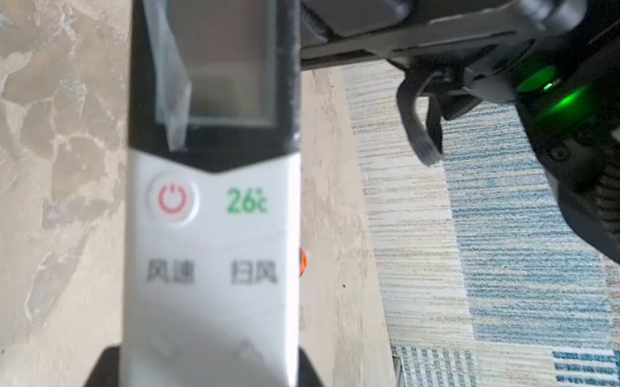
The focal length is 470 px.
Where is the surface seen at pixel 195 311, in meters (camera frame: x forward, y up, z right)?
(0.073, -0.017, -0.018)

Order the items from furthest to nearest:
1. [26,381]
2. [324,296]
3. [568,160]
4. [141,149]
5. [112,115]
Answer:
1. [324,296]
2. [568,160]
3. [112,115]
4. [26,381]
5. [141,149]

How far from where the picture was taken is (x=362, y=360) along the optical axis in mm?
552

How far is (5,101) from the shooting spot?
13.1 cm

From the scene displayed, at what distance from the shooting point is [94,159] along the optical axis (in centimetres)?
17.1

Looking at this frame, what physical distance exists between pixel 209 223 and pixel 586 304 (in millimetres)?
707

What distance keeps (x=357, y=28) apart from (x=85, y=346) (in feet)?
0.446

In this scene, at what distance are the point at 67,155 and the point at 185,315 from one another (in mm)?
112

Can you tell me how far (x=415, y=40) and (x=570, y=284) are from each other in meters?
0.631

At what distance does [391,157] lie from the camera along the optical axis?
687mm

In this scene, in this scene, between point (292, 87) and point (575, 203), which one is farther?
point (575, 203)

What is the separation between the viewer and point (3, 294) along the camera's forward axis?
0.130 m

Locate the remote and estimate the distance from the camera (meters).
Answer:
[215, 253], 0.073 meters

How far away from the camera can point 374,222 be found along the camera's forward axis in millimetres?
722

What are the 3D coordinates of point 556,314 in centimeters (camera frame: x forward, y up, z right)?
(69.7, -12.9, 29.1)

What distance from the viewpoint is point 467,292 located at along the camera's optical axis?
71.9 centimetres

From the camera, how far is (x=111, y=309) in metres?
0.177

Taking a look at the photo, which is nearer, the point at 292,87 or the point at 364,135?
the point at 292,87
